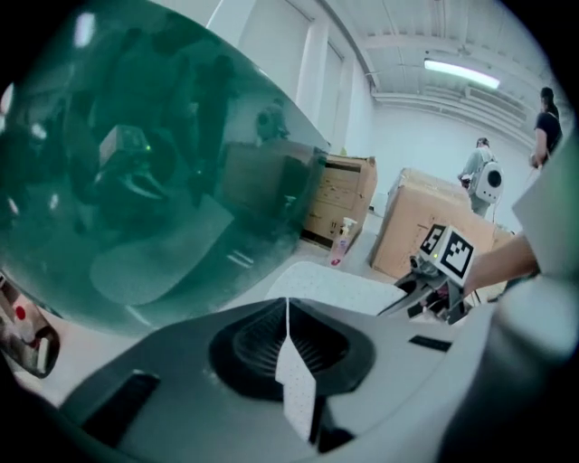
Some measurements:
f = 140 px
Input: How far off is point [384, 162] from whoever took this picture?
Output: 227.7 cm
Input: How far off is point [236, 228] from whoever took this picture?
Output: 27.4 cm
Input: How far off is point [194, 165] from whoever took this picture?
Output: 15.1 cm
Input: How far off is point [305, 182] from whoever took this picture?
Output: 44.9 cm
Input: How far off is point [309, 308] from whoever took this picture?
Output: 8.3 cm
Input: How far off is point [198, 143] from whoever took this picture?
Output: 14.0 cm
